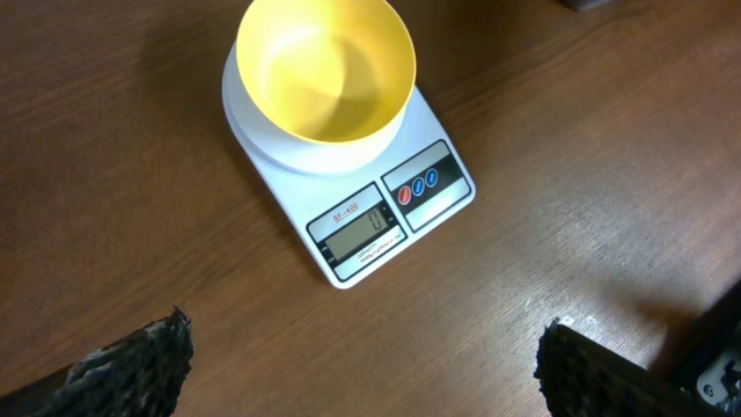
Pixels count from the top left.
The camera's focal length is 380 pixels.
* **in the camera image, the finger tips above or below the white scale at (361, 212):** below
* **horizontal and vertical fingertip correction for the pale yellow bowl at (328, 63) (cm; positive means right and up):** (-3.4, +4.6)
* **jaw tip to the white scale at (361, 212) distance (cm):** 21.5
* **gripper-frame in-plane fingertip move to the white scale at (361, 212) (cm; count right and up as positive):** (-0.8, -6.6)
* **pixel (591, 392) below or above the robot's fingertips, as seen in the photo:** below
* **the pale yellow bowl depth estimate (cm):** 29.3
